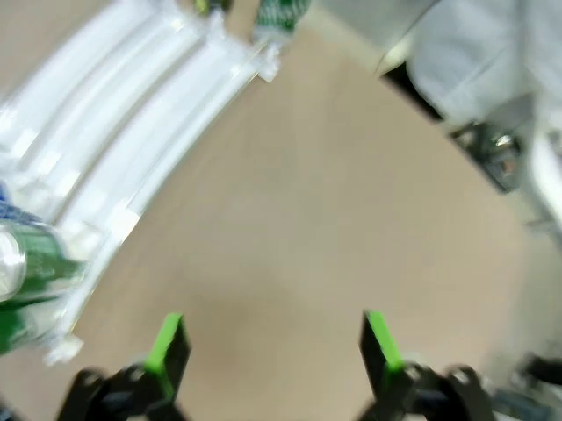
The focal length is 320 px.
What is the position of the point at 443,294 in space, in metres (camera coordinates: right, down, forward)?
(0.206, 0.098, 0.361)

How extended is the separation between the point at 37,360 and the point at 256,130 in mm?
344

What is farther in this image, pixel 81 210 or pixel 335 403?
pixel 335 403

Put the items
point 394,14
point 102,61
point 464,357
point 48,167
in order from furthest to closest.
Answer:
point 394,14 > point 464,357 > point 102,61 > point 48,167

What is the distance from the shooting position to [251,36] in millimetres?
336

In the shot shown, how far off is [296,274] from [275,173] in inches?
4.14

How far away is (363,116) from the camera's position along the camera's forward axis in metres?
0.362

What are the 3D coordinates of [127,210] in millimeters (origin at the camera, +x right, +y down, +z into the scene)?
(-146, -6, 280)

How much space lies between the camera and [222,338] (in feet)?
0.954

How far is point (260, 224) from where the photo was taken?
1.034 ft

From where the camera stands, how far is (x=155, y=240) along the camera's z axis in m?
0.288

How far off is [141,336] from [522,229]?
559 millimetres

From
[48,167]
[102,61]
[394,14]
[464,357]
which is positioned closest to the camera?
[48,167]

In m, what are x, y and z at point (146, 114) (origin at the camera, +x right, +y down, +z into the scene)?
(-0.139, -0.105, 0.295)

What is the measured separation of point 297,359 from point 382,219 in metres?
0.179

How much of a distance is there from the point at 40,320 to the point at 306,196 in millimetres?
276

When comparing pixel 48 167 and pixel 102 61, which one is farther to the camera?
pixel 102 61

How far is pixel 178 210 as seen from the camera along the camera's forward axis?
0.974ft

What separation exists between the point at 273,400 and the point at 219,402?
0.056 meters

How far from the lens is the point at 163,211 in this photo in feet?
0.961

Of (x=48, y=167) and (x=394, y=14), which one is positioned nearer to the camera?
(x=48, y=167)

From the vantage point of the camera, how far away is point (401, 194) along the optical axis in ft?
1.184

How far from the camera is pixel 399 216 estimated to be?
1.169 ft
